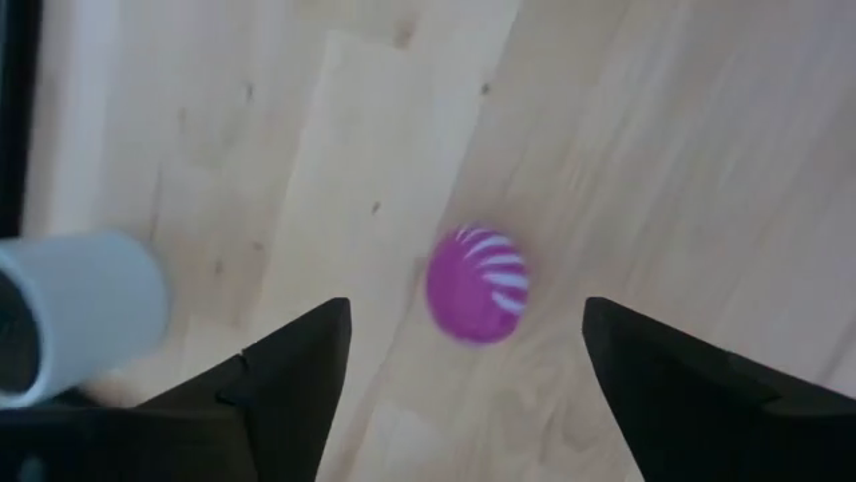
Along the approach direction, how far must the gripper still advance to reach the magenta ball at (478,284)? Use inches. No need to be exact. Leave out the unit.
3
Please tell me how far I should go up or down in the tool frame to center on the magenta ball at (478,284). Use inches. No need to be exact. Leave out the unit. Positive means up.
-1
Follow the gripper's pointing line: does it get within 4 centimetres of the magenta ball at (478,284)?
yes
